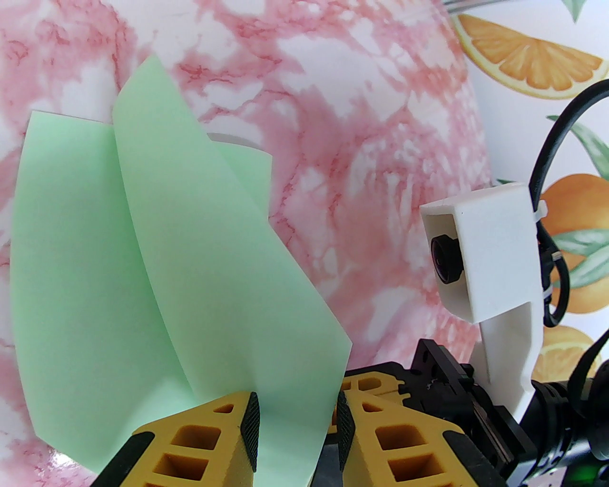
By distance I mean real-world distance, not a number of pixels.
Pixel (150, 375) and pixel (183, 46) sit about 125 mm from each other.
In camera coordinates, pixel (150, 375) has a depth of 97 mm.
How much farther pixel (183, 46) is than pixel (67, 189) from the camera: 25 mm.
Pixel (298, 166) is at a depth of 147 mm.
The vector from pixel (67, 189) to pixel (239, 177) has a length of 67 mm.
